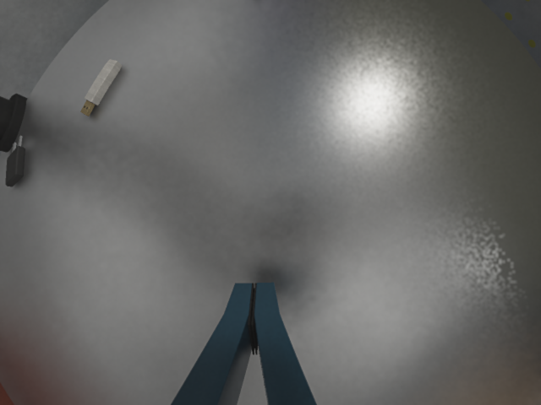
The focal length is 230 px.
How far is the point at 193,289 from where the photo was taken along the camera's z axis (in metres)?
0.130

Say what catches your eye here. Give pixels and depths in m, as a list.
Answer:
- USB stick [101,85]: 0.139 m
- charger [16,164]: 0.148 m

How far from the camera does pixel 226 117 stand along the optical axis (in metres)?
0.135

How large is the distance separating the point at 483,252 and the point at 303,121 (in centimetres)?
15.8

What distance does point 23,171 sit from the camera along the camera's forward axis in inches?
6.24

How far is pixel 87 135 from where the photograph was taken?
148 millimetres

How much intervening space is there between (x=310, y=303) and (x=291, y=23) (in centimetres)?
19.4

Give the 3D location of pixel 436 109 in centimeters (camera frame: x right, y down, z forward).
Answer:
(11.6, -6.5, 12.1)

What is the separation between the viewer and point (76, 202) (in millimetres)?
145

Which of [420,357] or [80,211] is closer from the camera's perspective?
[420,357]

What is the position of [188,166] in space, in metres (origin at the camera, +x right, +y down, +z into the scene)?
(-0.051, -0.022, 0.135)

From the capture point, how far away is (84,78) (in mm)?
155

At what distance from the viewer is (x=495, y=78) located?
0.378 feet

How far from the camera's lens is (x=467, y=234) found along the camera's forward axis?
4.50 inches

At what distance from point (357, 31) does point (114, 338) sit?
310 millimetres

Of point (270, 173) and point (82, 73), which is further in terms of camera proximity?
point (82, 73)

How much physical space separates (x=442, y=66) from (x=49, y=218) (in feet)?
1.222
